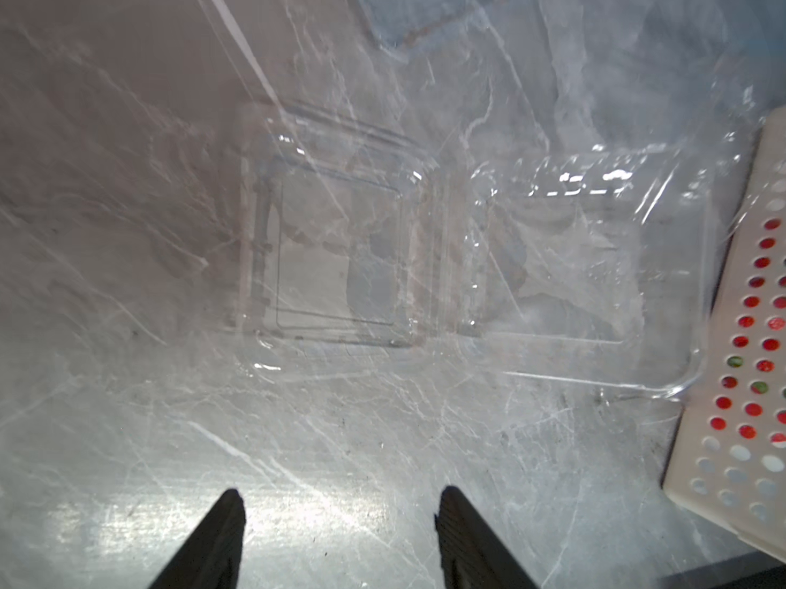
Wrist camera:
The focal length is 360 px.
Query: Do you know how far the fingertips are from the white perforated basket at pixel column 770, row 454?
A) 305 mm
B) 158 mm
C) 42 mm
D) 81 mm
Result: A
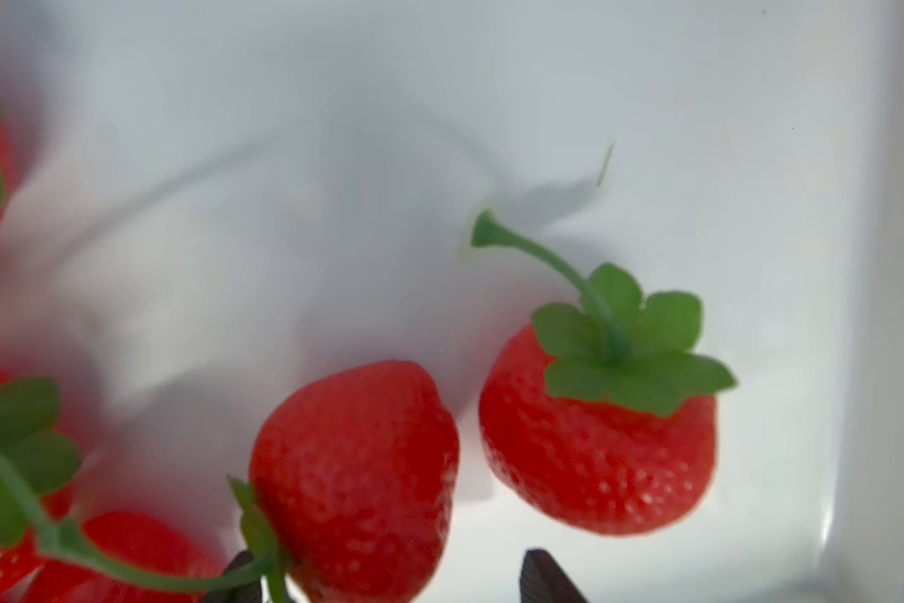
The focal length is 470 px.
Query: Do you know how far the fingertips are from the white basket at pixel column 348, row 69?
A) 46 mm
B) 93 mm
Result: B
